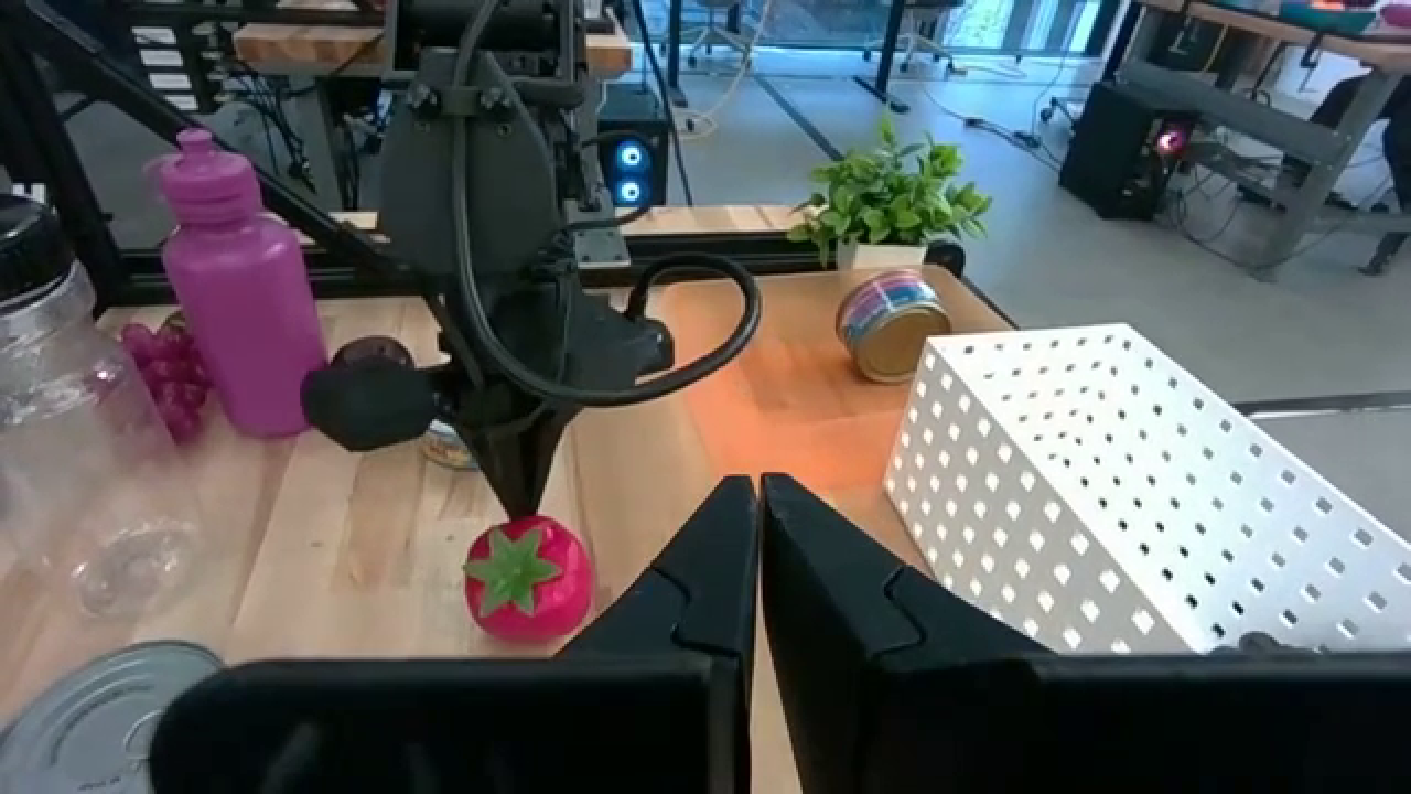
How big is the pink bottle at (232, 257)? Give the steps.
Real span: about 19.4 cm
Opposite edges: (181, 133), (303, 428)
Span in the image = sqrt((303 - 181)^2 + (428 - 133)^2) = 319 px
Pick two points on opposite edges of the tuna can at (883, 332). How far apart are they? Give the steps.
Real span: about 7.9 cm
Opposite edges: (851, 353), (938, 297)
Span in the image = sqrt((938 - 851)^2 + (353 - 297)^2) = 103 px
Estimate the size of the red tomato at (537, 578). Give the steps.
Real span: about 6.2 cm
Opposite edges: (466, 578), (591, 578)
Span in the image = 591 - 466 = 125 px
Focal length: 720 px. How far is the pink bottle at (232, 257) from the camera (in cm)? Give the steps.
Distance from the camera = focal length * real span / span in the image = 720 * 19.4 / 319 = 43.8 cm
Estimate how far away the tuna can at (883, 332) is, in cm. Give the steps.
Distance from the camera = focal length * real span / span in the image = 720 * 7.9 / 103 = 55.2 cm
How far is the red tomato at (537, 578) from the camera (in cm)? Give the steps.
Distance from the camera = focal length * real span / span in the image = 720 * 6.2 / 125 = 35.7 cm
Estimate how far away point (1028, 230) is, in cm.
307.5
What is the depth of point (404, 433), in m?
0.312
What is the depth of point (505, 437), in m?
0.353
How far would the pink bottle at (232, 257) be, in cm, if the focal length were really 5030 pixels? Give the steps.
Distance from the camera = focal length * real span / span in the image = 5030 * 19.4 / 319 = 305.9 cm
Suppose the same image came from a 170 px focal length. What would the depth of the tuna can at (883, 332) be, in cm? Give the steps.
Distance from the camera = focal length * real span / span in the image = 170 * 7.9 / 103 = 13.0 cm
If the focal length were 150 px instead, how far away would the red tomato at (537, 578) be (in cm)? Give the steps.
Distance from the camera = focal length * real span / span in the image = 150 * 6.2 / 125 = 7.4 cm
